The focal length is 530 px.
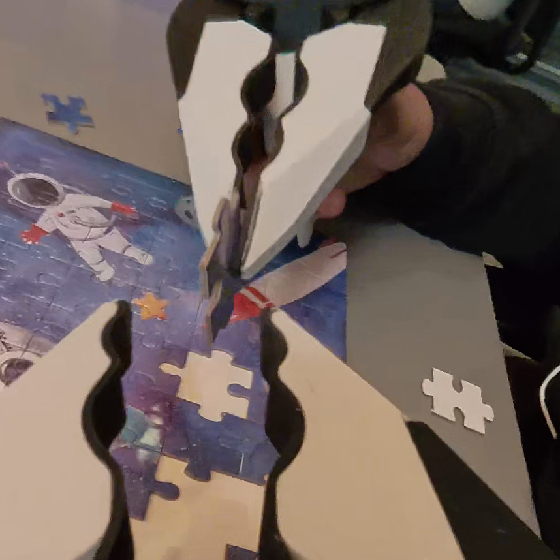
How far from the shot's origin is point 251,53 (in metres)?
0.192

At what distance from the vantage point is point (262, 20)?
208 millimetres

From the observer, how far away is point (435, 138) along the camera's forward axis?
34.5cm

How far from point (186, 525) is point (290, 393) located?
0.099 m

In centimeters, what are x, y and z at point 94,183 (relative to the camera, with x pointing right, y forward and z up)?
(-10.1, 28.7, 5.1)

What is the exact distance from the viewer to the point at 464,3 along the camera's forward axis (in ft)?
5.917

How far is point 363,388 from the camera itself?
103mm

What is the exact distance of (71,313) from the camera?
217 mm

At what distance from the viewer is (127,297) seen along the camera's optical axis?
0.235 m

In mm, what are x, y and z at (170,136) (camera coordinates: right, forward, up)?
(-73, 352, 90)

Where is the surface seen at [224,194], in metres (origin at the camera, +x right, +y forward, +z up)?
(-0.017, 0.155, 0.023)

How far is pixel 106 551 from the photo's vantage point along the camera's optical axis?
0.063 meters

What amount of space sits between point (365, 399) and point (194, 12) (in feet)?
0.547

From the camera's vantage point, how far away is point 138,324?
226 millimetres
